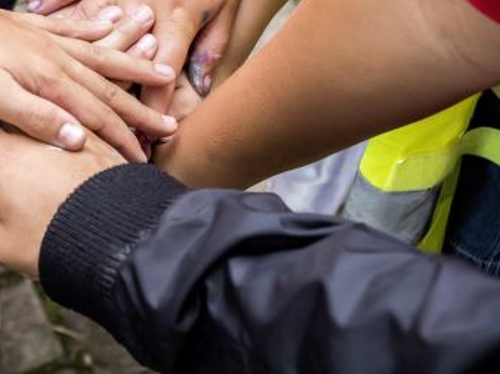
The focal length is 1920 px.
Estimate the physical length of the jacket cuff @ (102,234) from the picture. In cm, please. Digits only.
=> 9.4
